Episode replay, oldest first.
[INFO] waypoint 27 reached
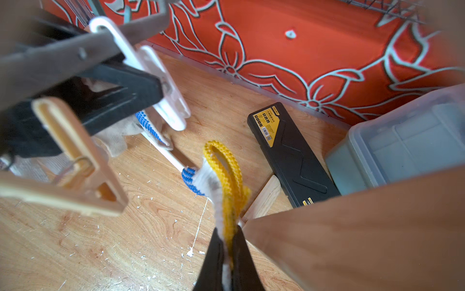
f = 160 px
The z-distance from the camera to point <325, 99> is 38.6 cm.
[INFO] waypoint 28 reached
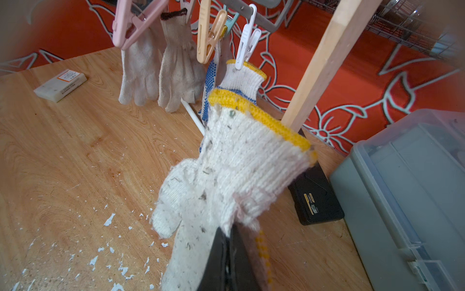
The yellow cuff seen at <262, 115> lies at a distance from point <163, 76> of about 28.2 cm.
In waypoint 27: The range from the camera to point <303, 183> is 31.6 cm.
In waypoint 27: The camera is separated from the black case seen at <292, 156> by 33.6 cm.
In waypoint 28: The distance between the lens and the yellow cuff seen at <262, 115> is 10.1 cm.
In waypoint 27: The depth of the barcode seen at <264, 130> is 35.4 cm.
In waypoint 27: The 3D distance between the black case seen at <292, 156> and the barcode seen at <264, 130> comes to 7.6 cm.
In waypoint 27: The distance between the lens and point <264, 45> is 35.0 cm.
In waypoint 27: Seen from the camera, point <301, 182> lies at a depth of 31.7 cm.
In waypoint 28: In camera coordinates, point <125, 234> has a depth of 26.7 cm.
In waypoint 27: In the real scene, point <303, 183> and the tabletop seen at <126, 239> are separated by 34.7 cm, point to point.
